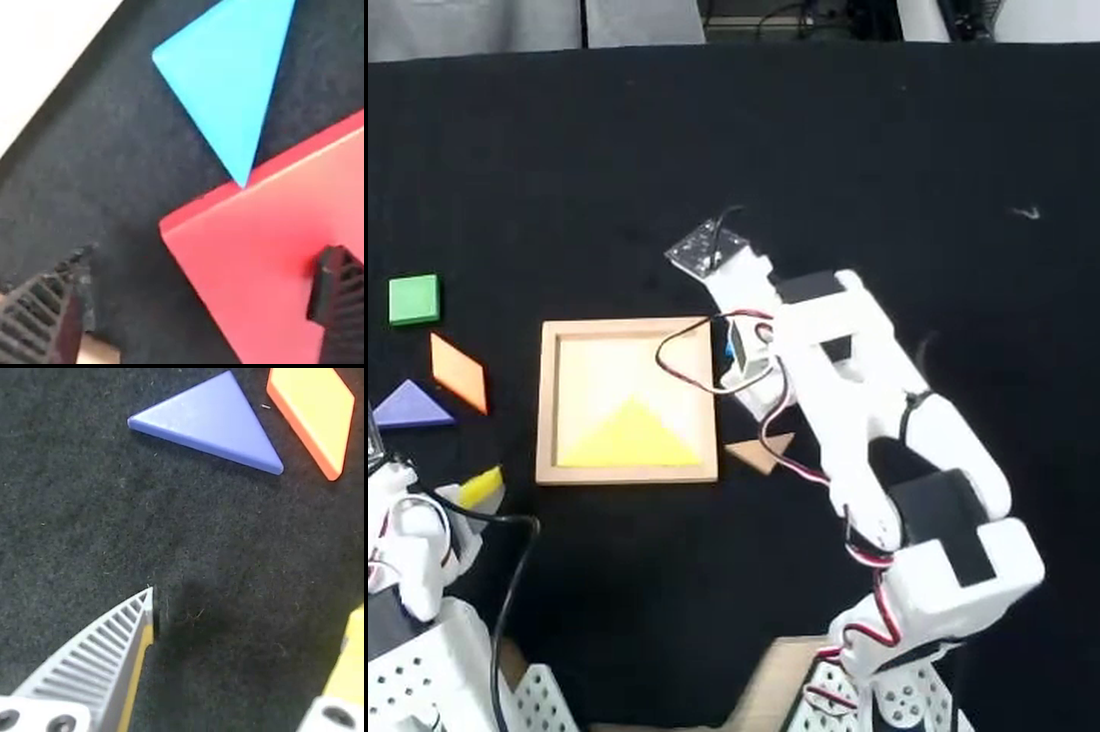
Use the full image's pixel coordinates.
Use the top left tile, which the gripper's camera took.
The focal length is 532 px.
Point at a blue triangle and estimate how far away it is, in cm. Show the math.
Location: (236, 60)
Endpoints: (167, 38), (278, 67)
Size in pixels = √((278 - 167)² + (67 - 38)²) = 115 px
Physical size ≈ 2.3 cm
Depth = focal length · physical size / size in pixels = 532 · 2.3 / 115 = 10.6 cm
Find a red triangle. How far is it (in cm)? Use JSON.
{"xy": [305, 212], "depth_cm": 12.1}
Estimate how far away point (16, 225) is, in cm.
12.8
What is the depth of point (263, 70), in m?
0.106
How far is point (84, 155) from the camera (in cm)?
12.1
